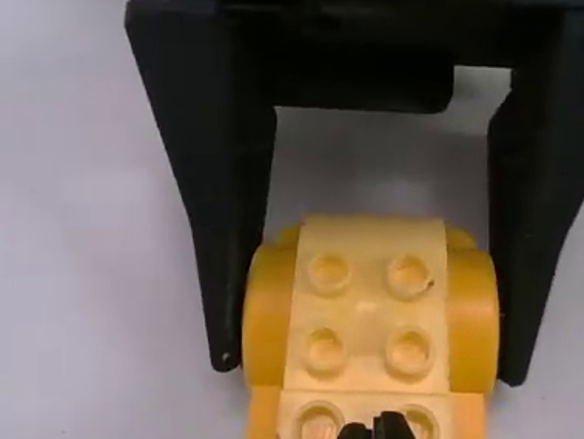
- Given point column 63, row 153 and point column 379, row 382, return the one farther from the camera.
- Point column 63, row 153.
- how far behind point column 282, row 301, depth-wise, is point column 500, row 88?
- 70 millimetres.
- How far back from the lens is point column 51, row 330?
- 170 millimetres.
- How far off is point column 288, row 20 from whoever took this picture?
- 128 millimetres.
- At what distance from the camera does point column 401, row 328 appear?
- 118 millimetres.
